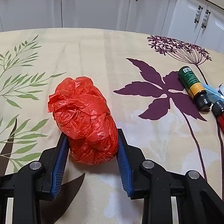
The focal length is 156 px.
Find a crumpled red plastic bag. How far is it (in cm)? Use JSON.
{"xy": [85, 122], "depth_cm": 10.6}
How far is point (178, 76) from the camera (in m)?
0.208
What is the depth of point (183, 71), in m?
0.197
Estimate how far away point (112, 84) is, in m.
0.194
